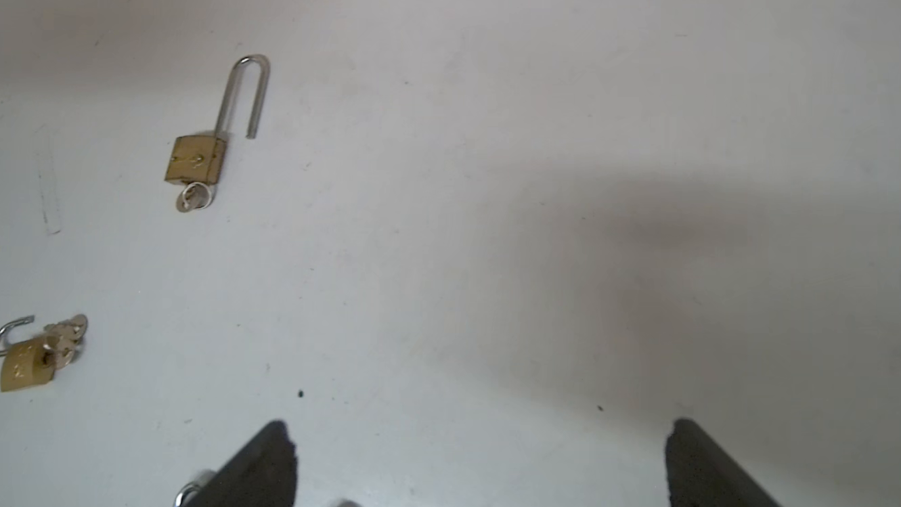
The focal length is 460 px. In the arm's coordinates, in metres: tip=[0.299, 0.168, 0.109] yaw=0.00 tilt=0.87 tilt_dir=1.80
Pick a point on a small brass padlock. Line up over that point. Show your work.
Small brass padlock: pixel (43, 354)
Going straight down, the gripper lands at: (542, 412)
Offset right in the image ≈ -0.281 m
Offset up in the image ≈ 0.024 m
Image right, in the arm's axes = (cos(yaw), sin(yaw)) = (cos(0.00), sin(0.00)) = (1.000, 0.000)
Image up, in the arm's axes = (-sin(yaw), cos(yaw)) = (0.000, 1.000)
Move = offset right · image right + offset up · image up = -0.281 · (1.000, 0.000) + 0.024 · (0.000, 1.000) = (-0.281, 0.024) m
Goal = tip + move = (0.299, 0.168) + (-0.281, 0.024) = (0.018, 0.192) m
Length of the move = √((-0.281)² + 0.024²) = 0.282 m
Lined up already (within 0.02 m)? 0.282 ≥ 0.02, so no
